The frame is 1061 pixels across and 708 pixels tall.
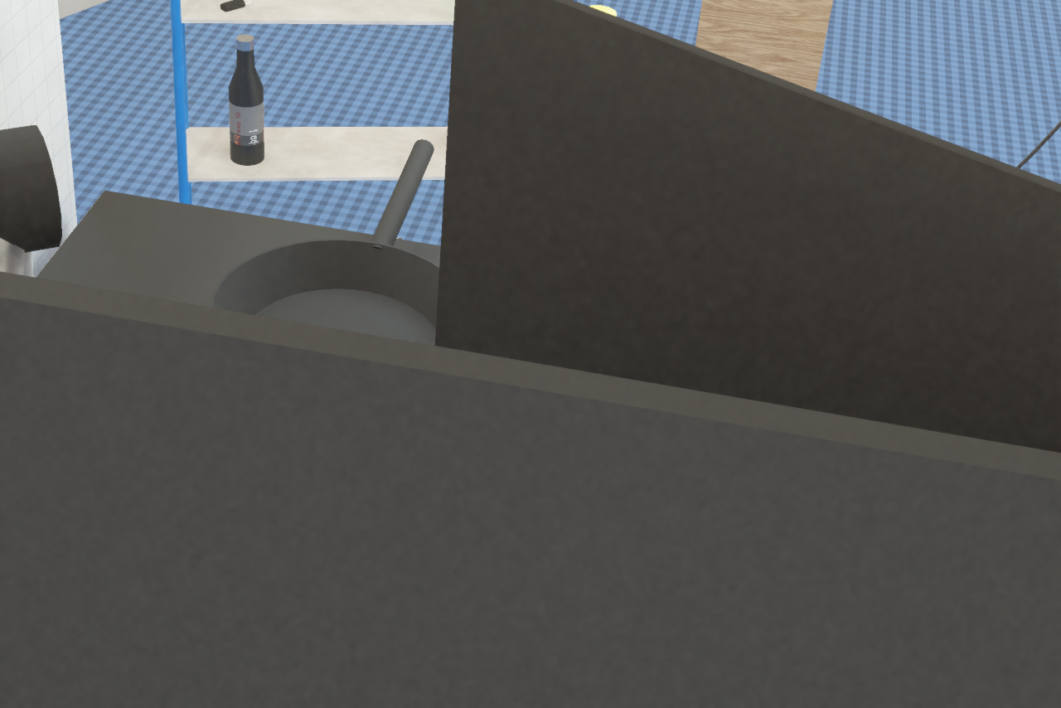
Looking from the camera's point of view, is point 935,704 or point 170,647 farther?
point 170,647

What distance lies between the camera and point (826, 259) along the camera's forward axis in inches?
39.14

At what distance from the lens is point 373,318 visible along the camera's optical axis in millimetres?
1624

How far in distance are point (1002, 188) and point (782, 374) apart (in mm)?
202

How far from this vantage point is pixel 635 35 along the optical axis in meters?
1.008

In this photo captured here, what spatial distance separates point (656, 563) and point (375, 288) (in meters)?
0.896

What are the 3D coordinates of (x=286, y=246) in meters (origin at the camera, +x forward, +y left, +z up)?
(1.641, 0.236, 0.104)

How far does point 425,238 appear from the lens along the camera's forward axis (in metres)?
3.431

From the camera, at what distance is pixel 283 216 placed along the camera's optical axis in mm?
3456

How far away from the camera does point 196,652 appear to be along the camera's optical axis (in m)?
0.897

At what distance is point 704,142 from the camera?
3.316 ft

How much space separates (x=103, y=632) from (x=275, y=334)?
0.228 m

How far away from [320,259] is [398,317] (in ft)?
0.327

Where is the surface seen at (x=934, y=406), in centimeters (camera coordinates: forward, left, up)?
(99.2, -23.6, -3.1)

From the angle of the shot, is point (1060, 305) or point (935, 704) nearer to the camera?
point (935, 704)

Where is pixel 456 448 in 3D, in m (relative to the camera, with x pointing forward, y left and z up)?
(0.787, 0.034, -0.044)

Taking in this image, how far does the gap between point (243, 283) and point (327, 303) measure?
85mm

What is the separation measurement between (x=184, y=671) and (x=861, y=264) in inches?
17.42

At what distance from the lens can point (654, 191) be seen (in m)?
1.051

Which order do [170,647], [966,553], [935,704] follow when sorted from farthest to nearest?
[170,647] > [935,704] > [966,553]

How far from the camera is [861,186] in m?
0.958

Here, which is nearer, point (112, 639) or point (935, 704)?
point (935, 704)

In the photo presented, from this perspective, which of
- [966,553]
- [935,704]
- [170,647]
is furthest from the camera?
[170,647]
